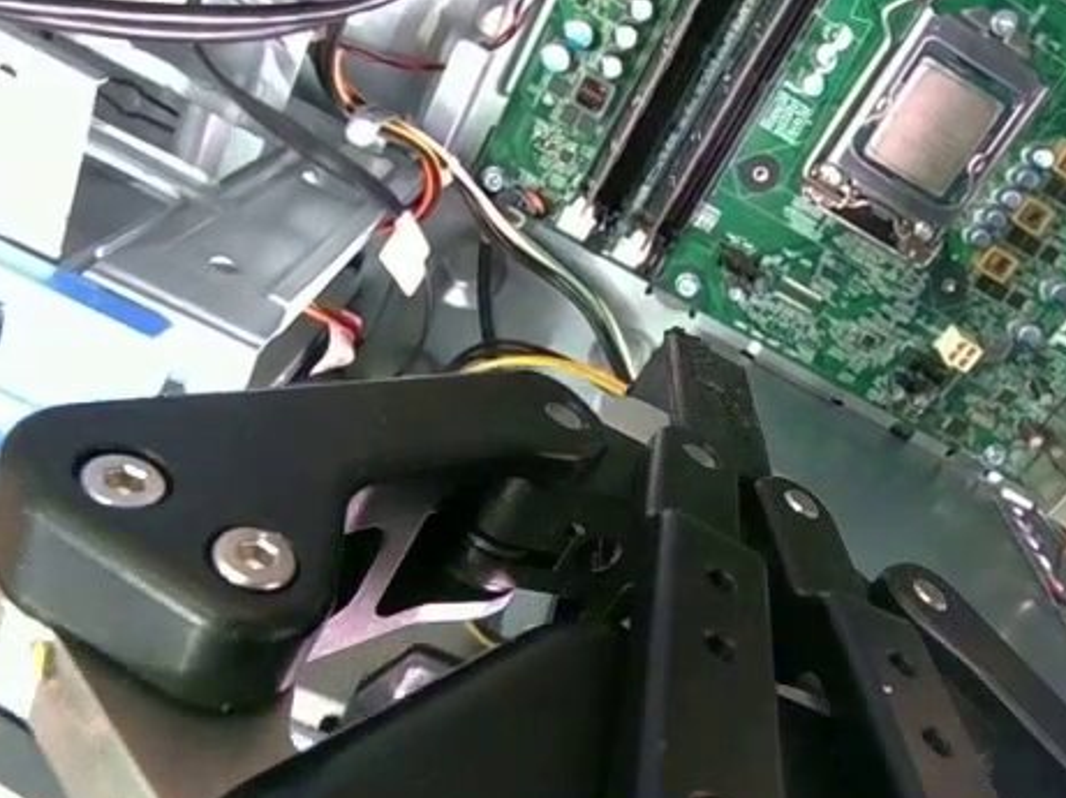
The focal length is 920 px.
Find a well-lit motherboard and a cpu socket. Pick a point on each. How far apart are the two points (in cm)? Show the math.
Well-lit motherboard: at (983, 156), depth ≈ 28.0 cm
Cpu socket: at (933, 112), depth ≈ 27.5 cm
Gap in the image plane ≈ 2.1 cm
Depth gap = 28.0 − 27.5 = 0.5 cm
Straight-line distance = √(gap in the image plane² + depth gap²) = √(2.1² + 0.5²) = 2.2 cm
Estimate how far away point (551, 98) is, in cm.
28.1
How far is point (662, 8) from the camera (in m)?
0.26
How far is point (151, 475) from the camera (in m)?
0.08
